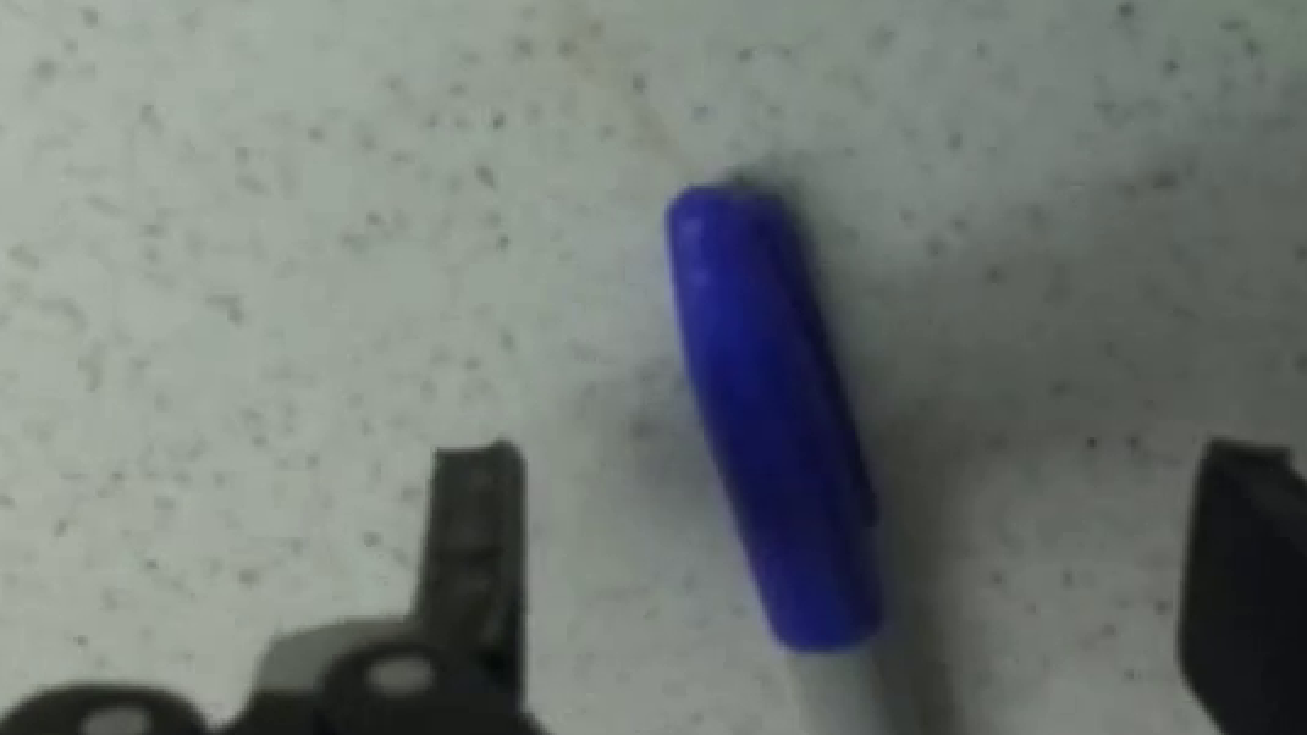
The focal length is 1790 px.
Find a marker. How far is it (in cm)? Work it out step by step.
Location: (741, 277)
Opposite edges: (760, 590), (873, 557)
Apparent size = √((873 - 760)² + (590 - 557)²) = 118 px
Actual size ≈ 1.2 cm
Depth = focal length × actual size / apparent size = 1790 × 1.2 / 118 = 18.2 cm
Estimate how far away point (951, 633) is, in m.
0.197
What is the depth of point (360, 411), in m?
0.195
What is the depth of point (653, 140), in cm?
17.8
